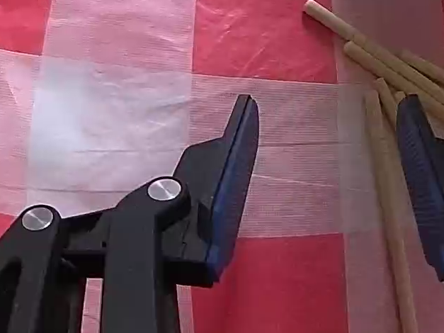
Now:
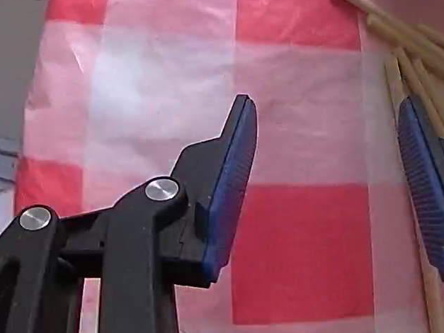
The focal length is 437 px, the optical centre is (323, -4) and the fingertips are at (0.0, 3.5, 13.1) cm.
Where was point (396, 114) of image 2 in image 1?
[375, 156]
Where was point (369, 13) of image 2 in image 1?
[346, 37]
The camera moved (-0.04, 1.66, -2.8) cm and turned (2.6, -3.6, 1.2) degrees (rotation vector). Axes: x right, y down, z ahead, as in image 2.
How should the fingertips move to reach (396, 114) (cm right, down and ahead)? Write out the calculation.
In image 1: (375, 156)
Lens distortion: small
Without the rotation = (375, 156) rotated by (-2.6, 3.6, -1.2) degrees = (408, 179)
Parallax in y = 179 - 114 = 65 px
Pixels from centre = 179 - (-4) = 183 px
Depth = (focal length * move down - pixels from centre * move ahead) / parallax = (437 * 1.66 - 183 * (-2.8)) / 65 = (725.42 - (-512.4)) / 65 = 1237.82 / 65 = 19.0 cm
Right of the camera ~ 3.3 cm
Down from the camera ~ 5.3 cm
From the fingertips = (right, down, depth) - fingertips = (3.3, 5.3, 19.0) - (0.0, 3.5, 13.1) = (3.3, 1.8, 5.9) cm
Between the fingers? no
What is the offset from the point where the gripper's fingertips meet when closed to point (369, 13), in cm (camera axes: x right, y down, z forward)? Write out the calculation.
In image 1: (346, 37)
Lens distortion: small
Without the rotation = (346, 37) rotated by (-2.6, 3.6, -1.2) degrees = (375, 57)
Parallax in y = 57 - 13 = 44 px
Pixels from centre = 57 - (-4) = 61 px
Depth = (focal length * move down - pixels from centre * move ahead) / parallax = (437 * 1.66 - 61 * (-2.8)) / 44 = (725.42 - (-170.8)) / 44 = 896.22 / 44 = 20.4 cm
Right of the camera = (x - centre x) * depth / focal length = (369 - 323) * 20.4 / 437 = 2.1 cm
Down from the camera = (y - centre y) * depth / focal length = (13 - (-4)) * 20.4 / 437 = 0.8 cm
From the fingertips = (right, down, depth) - fingertips = (2.1, 0.8, 20.4) - (0.0, 3.5, 13.1) = (2.1, -2.7, 7.3) cm
Between the fingers? no
